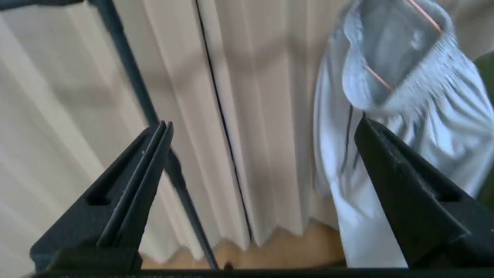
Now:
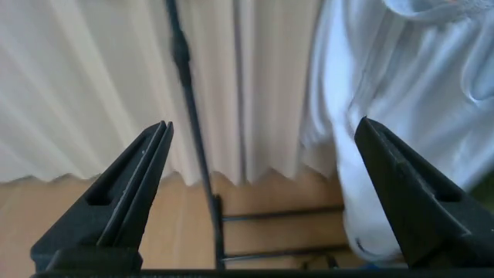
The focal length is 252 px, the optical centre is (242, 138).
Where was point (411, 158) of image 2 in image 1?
on the gripper
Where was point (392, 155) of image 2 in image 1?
on the gripper
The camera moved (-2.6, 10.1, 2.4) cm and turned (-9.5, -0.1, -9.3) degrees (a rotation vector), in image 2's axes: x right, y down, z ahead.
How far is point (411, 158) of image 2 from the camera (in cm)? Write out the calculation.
Match in image 1: it moves with the camera, so can't triangulate
Estimated depth ~ 10.7 cm
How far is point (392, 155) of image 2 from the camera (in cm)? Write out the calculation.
Match in image 1: it moves with the camera, so can't triangulate
Estimated depth ~ 10.8 cm
